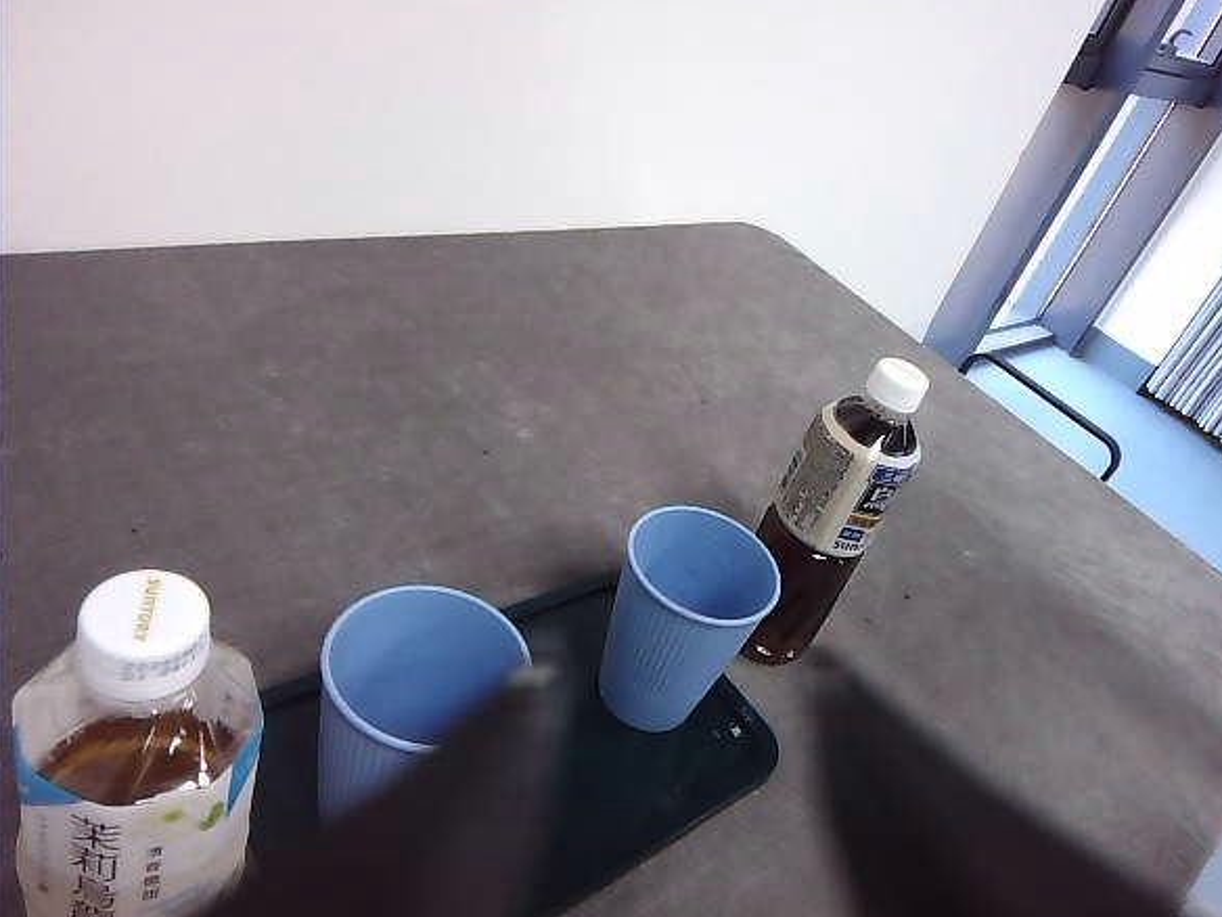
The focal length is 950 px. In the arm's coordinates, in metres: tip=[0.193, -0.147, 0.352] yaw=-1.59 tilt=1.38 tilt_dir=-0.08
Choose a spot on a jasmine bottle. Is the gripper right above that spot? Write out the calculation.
Jasmine bottle: at (134, 763)
Spot straight below the gripper: below the image
Error right in the image ≈ -0.107 m
Error up in the image ≈ 0.082 m
Image right, in the arm's axes = (cos(yaw), sin(yaw)) = (cos(-1.59), sin(-1.59)) = (-0.019, -1.000)
Image up, in the arm's axes = (-sin(yaw), cos(yaw)) = (1.000, -0.019)
Move = error right × image right + error up × image up = -0.107 × (-0.019, -1.000) + 0.082 × (1.000, -0.019) = (0.084, 0.105) m
New position = tip + move = (0.193, -0.147) + (0.084, 0.105) = (0.277, -0.042) m
Length of the move = √(0.084² + 0.105²) = 0.134 m
Lined up (within 0.02 m)? 0.134 ≥ 0.02, so no
